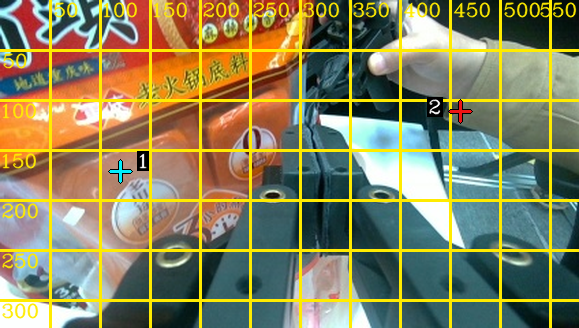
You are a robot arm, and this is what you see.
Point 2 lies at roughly 30.4 centimeters from the camera.
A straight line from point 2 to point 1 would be 31.0 centimeters long.
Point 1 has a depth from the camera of 13.6 centimeters.
